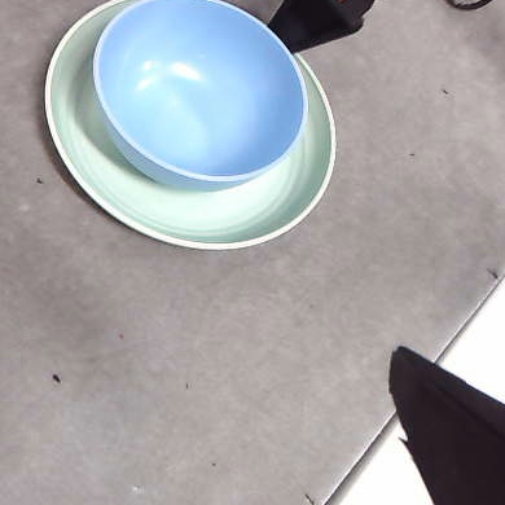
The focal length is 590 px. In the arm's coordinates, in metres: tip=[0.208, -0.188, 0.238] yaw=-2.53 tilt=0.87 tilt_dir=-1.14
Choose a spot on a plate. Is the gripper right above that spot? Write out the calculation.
Plate: at (192, 206)
Where the gripper would land: (93, 475)
Offset right in the picture ≈ 0.053 m
Offset up in the picture ≈ 0.161 m
Picture right, in the arm's axes = (cos(yaw), sin(yaw)) = (cos(-2.53), sin(-2.53)) = (-0.819, -0.574)
Picture up, in the arm's axes = (-sin(yaw), cos(yaw)) = (0.574, -0.819)
Move = offset right × picture right + offset up × picture up = 0.053 × (-0.819, -0.574) + 0.161 × (0.574, -0.819) = (0.049, -0.162) m
New position = tip + move = (0.208, -0.188) + (0.049, -0.162) = (0.257, -0.350) m
Distance to move = √(0.049² + (-0.162)²) = 0.169 m
Lined up (within 0.02 m)? 0.169 ≥ 0.02, so no
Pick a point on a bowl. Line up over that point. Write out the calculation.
Bowl: at (198, 84)
Where the gripper would land: (93, 475)
Offset right in the picture ≈ 0.056 m
Offset up in the picture ≈ 0.256 m
Picture right, in the arm's axes = (cos(yaw), sin(yaw)) = (cos(-2.53), sin(-2.53)) = (-0.819, -0.574)
Picture up, in the arm's axes = (-sin(yaw), cos(yaw)) = (0.574, -0.819)
Move = offset right × picture right + offset up × picture up = 0.056 × (-0.819, -0.574) + 0.256 × (0.574, -0.819) = (0.101, -0.242) m
New position = tip + move = (0.208, -0.188) + (0.101, -0.242) = (0.309, -0.430) m
Distance to move = √(0.101² + (-0.242)²) = 0.262 m
Lined up to begin with (within 0.02 m)? 0.262 ≥ 0.02, so no
